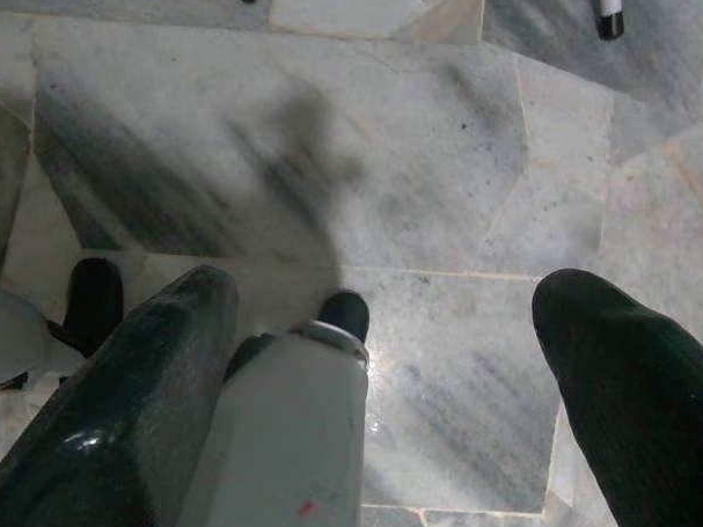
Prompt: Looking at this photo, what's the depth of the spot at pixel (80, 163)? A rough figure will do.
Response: 630 millimeters, roughly.

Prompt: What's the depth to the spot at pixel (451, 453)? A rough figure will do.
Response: It's roughly 630 millimeters from the lens.

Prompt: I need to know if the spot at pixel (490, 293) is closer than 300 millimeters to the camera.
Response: No.

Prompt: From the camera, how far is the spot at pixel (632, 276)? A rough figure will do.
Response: Roughly 644 millimeters.

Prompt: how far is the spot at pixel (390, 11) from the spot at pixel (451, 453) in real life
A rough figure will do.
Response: Straight line: 599 millimeters.

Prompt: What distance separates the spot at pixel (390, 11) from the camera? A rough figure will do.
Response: The camera is 632 millimeters from the spot at pixel (390, 11).

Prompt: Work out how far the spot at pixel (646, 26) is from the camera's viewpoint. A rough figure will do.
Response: That's 649 millimeters.

